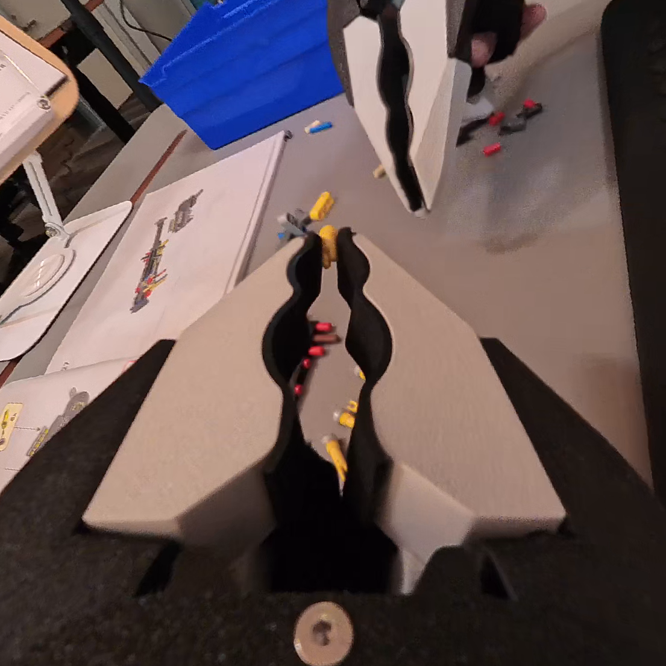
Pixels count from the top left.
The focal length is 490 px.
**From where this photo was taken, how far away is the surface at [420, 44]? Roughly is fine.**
8 inches.

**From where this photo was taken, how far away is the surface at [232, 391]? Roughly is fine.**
3 inches.

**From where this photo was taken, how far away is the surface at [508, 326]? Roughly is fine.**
9 inches.

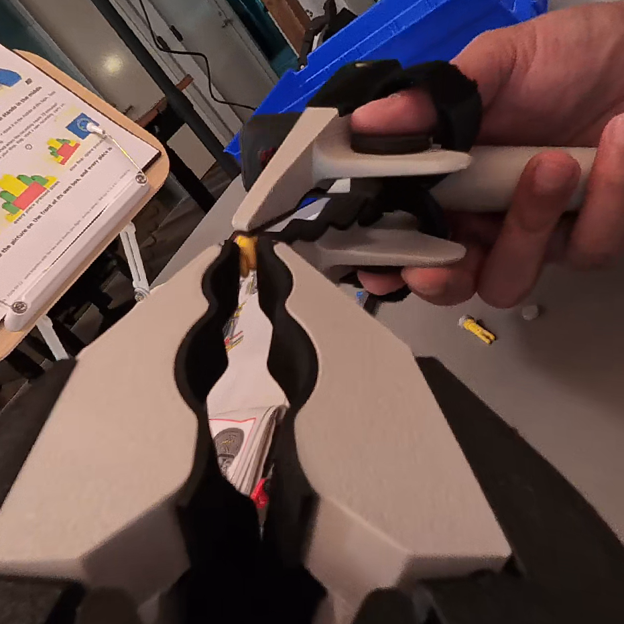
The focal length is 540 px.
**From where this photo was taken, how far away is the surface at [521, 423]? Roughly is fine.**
9 inches.

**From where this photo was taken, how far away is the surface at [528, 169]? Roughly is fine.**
8 inches.

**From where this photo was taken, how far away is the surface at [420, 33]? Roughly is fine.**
17 inches.

